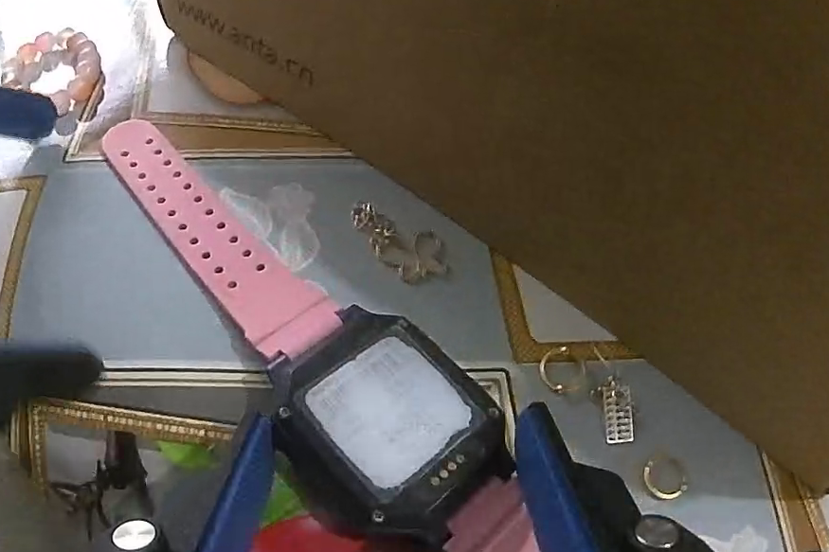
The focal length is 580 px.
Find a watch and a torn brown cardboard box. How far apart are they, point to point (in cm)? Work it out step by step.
Watch: at (394, 440), depth: about 11.5 cm
Torn brown cardboard box: at (652, 64), depth: about 9.6 cm
Offset across the image: about 8.7 cm
Depth offset = 11.5 - 9.6 = 1.9 cm
Straight-line distance = sqrt(offset across the image^2 + depth offset^2) = sqrt(8.7^2 + 1.9^2) = 8.9 cm
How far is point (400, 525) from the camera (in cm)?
10.7
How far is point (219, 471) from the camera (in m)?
0.095
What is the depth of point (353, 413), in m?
0.118
